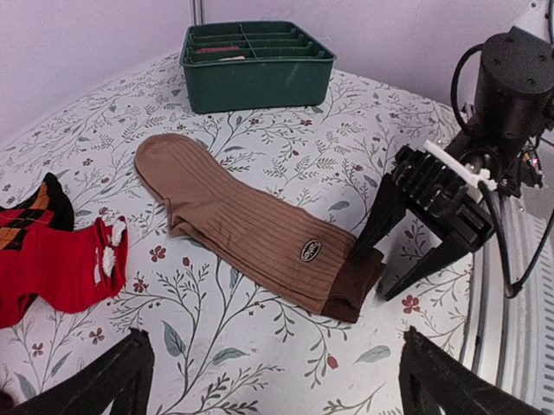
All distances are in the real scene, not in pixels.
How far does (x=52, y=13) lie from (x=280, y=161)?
0.531 m

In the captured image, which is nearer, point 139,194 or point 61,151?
point 139,194

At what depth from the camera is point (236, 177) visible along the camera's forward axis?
12.87 inches

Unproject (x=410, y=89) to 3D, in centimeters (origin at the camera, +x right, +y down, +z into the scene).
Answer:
(31.2, -26.1, 59.2)

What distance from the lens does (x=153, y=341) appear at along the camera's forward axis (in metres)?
0.195

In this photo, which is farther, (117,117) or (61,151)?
(117,117)

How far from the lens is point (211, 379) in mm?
178

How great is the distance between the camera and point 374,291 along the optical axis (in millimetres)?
232

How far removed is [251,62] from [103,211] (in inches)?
10.61

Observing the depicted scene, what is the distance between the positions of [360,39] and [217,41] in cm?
31.4

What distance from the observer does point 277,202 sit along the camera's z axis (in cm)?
29.3

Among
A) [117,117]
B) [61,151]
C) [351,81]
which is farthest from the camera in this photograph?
[351,81]

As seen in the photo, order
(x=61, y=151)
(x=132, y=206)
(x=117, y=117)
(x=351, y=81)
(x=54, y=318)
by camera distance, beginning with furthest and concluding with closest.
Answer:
(x=351, y=81), (x=117, y=117), (x=61, y=151), (x=132, y=206), (x=54, y=318)

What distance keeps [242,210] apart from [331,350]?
5.97 inches

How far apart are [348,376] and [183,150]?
0.289 metres

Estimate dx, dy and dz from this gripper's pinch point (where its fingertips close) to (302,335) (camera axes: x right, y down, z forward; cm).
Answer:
(2.1, 4.7, 11.2)

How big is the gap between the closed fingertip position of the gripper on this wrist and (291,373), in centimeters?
11.5

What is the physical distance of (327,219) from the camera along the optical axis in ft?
0.947

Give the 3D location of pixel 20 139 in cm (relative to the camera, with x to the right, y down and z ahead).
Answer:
(-46.2, -11.6, 39.0)

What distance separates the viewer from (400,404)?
0.541ft

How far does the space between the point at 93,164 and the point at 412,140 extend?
0.453m

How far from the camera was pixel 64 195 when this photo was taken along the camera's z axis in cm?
26.1

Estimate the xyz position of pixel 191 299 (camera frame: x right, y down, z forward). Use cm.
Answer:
(-6.6, 7.7, 22.3)

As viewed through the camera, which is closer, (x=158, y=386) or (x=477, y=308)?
(x=158, y=386)

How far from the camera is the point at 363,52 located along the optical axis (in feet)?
1.942

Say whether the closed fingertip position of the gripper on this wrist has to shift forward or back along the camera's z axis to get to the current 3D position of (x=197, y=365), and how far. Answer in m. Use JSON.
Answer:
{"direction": "forward", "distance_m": 0.092}

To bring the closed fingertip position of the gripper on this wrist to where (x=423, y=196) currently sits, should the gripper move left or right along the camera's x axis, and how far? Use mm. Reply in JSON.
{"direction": "right", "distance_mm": 75}
